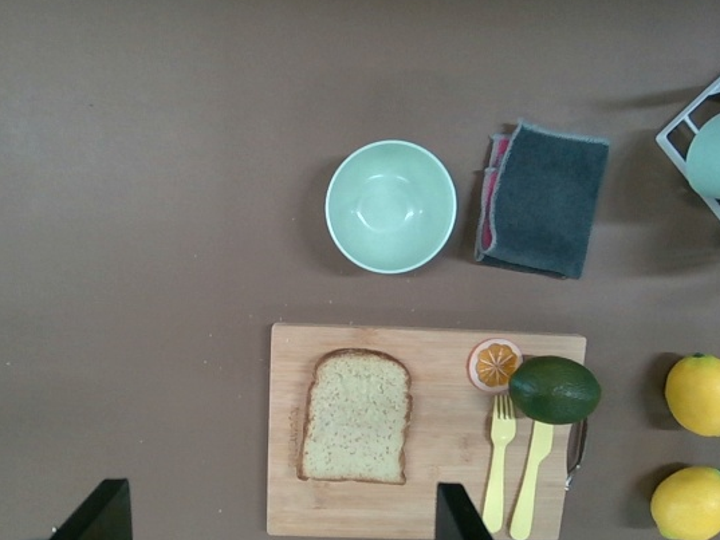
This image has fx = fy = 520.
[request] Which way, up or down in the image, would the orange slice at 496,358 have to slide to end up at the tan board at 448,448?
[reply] Down
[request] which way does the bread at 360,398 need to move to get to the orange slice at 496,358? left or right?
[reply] Right
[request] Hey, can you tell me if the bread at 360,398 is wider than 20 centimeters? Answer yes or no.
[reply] No
